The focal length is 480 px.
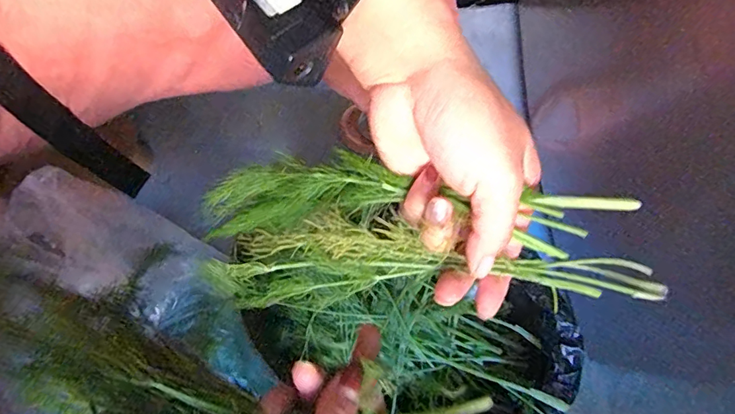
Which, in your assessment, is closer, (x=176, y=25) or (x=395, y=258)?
(x=395, y=258)

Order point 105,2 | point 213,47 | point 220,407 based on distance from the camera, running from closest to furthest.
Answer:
point 220,407 < point 105,2 < point 213,47

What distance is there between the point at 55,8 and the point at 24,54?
0.169ft

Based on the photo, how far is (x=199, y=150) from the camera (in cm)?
72.1

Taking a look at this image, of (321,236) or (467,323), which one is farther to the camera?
(467,323)

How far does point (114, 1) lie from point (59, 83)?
0.101 m

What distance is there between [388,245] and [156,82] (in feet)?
0.957

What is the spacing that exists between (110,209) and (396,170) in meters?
0.301

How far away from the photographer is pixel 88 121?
0.437 meters

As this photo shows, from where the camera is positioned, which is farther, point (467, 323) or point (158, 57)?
point (467, 323)

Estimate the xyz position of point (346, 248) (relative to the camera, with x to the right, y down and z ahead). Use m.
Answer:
(-0.011, 0.021, 0.238)

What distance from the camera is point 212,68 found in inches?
16.07

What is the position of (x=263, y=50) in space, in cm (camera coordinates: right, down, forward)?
(-4.5, -6.7, 20.4)

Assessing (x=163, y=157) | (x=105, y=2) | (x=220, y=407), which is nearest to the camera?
(x=220, y=407)

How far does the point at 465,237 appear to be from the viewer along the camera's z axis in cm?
24.0

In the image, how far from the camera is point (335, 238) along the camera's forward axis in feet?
0.787

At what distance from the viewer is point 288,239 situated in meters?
0.246

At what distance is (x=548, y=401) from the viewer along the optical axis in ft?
1.374

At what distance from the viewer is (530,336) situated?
0.472m

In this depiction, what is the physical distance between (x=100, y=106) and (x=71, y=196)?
0.082 metres

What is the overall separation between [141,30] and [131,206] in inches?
6.38

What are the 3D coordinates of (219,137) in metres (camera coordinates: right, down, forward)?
(-0.228, -0.107, 0.734)

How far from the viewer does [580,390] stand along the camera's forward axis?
416mm
